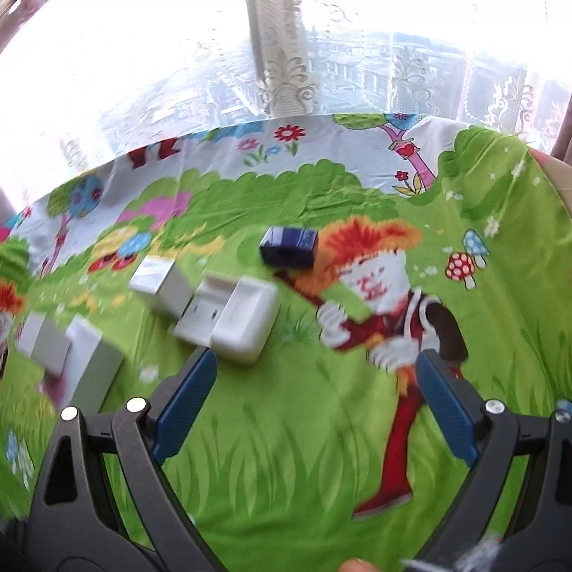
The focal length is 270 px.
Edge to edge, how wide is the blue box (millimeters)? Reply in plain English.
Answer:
I'd put it at 52 millimetres.
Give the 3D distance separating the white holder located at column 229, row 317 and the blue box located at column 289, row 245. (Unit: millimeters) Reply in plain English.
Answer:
About 80 millimetres.
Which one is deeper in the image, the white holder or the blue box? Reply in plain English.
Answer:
My answer is the blue box.
